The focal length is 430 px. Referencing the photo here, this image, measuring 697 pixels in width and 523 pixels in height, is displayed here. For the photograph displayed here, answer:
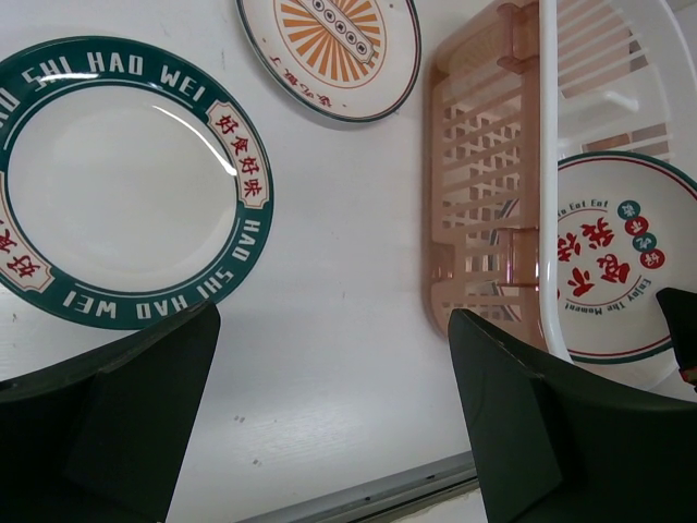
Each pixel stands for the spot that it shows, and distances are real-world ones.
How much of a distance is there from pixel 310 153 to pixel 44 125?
20.1 cm

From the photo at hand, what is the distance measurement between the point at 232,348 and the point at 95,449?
0.27 m

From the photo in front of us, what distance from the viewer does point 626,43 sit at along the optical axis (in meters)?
0.48

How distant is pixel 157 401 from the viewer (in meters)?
0.10

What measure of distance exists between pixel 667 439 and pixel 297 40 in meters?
0.41

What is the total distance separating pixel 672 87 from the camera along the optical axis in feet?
1.61

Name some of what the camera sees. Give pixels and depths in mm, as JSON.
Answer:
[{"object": "rack", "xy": [485, 174], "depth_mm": 376}, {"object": "table", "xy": [338, 229], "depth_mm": 403}]

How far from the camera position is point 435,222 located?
446 mm

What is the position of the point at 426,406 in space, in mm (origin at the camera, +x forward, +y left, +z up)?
(459, -84, -152)

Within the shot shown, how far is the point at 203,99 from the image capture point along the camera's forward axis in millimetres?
323

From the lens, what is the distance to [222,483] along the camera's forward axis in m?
0.34

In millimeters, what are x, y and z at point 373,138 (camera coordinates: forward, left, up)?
(431, -25, 127)

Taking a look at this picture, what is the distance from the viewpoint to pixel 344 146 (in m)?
0.41

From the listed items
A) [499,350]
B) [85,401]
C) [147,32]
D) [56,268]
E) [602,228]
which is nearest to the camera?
[85,401]

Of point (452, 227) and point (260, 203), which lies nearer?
point (260, 203)

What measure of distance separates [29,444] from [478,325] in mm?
102

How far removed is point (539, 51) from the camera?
0.32 meters

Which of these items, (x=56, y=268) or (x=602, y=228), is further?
(x=602, y=228)
